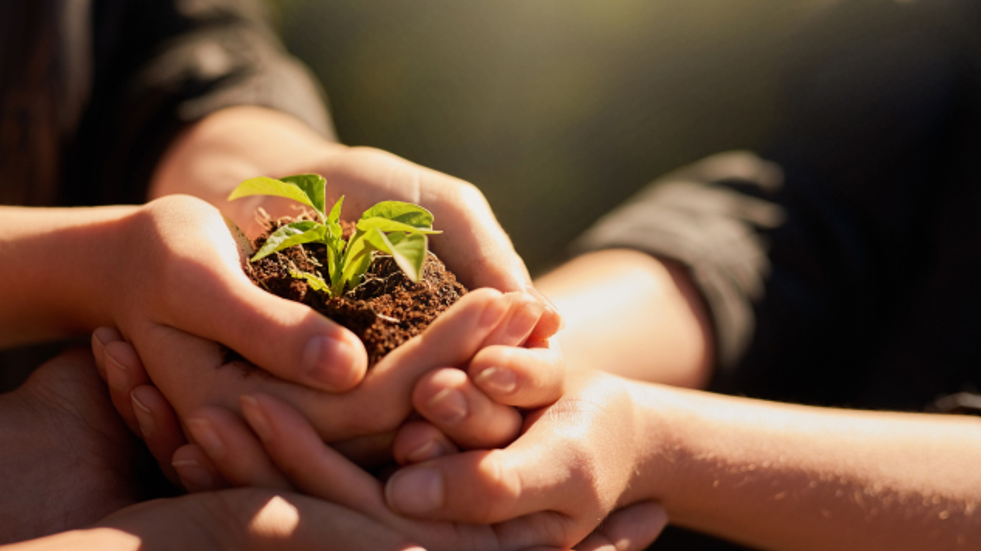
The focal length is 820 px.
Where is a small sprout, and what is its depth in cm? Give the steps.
Location: (340, 251)
Edge pixels: (228, 200), (428, 253)
Apparent size = √((428 − 228)² + (253 − 200)²) = 207 px
Actual size ≈ 7.0 cm
Distance from the camera = focal length × actual size / apparent size = 820 × 7.0 / 207 = 27.7 cm
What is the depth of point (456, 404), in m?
0.268
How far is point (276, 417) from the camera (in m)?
0.268
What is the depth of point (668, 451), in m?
0.327
